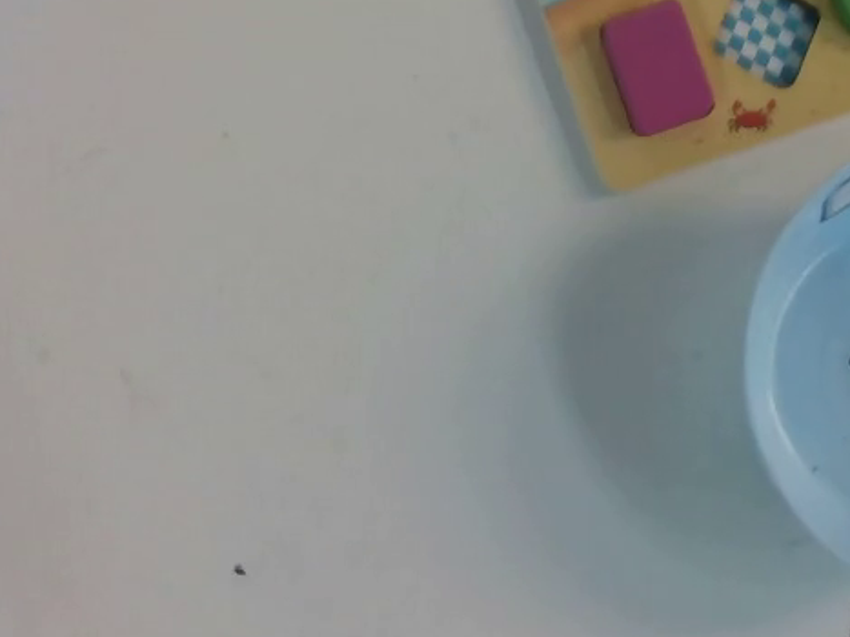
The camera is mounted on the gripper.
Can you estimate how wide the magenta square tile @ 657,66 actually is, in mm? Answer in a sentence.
To fit around the magenta square tile @ 657,66, the fingers should spread 25 mm.

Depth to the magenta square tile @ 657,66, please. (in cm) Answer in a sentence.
The camera sees the magenta square tile @ 657,66 at a depth of 31.0 cm.

